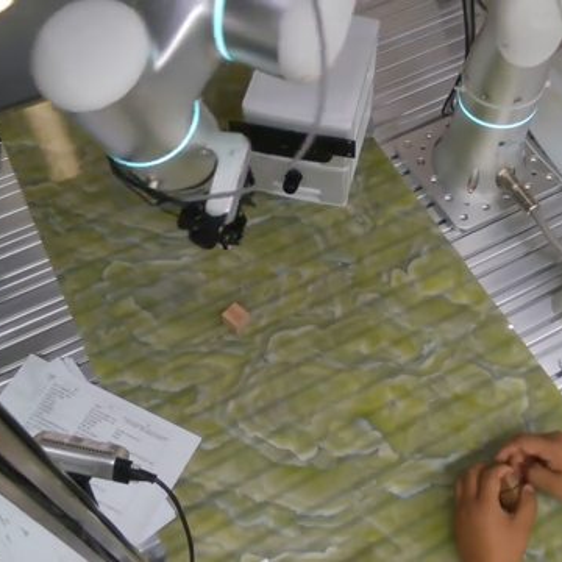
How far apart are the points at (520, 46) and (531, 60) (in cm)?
3.6
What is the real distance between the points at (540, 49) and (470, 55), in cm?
11.5
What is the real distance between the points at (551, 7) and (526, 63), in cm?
9.7
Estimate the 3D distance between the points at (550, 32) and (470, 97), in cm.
17.0
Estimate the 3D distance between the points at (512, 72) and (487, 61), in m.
0.04
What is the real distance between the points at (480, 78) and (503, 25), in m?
0.12
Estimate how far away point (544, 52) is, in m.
0.99
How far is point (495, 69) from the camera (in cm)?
102.5
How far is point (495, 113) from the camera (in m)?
1.09
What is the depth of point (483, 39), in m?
1.02
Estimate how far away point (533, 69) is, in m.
1.02
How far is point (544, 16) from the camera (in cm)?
93.0
